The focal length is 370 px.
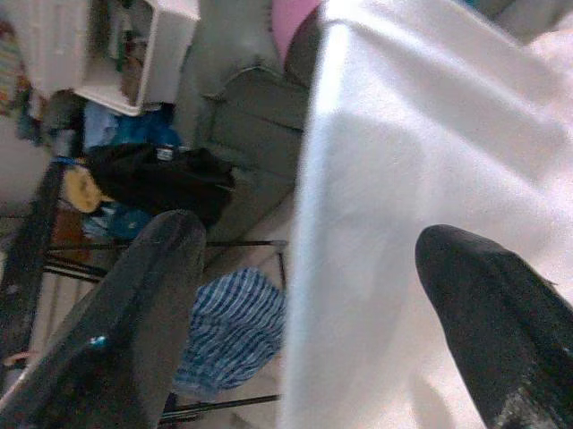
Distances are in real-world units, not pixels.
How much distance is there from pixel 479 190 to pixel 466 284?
70 mm

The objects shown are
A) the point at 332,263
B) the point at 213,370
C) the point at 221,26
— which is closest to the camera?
the point at 332,263

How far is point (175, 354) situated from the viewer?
0.08 m

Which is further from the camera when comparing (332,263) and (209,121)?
(209,121)

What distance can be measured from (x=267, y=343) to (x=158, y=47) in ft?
2.68

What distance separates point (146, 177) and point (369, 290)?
81.2 centimetres

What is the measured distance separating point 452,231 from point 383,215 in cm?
2.7

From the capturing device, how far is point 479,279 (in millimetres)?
72

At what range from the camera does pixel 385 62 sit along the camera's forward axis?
117mm

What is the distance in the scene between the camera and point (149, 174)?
83.6 cm

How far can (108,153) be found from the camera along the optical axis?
829 mm

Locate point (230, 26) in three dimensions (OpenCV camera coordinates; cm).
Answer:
(-14.6, -47.0, 89.8)

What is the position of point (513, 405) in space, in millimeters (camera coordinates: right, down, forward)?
(39, 33, 62)

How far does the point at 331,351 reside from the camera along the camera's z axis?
4.25 inches

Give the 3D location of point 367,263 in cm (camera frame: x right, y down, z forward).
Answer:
(2.5, 1.5, 11.5)

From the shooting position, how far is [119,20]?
105.1 cm

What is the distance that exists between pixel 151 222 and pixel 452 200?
101 mm

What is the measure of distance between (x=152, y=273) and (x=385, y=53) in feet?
0.32

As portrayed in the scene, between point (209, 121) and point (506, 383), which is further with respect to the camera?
point (209, 121)

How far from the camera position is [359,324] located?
0.11 m

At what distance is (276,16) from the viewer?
0.89 m

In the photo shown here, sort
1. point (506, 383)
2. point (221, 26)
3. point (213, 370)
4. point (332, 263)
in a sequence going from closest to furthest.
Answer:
point (506, 383) < point (332, 263) < point (213, 370) < point (221, 26)
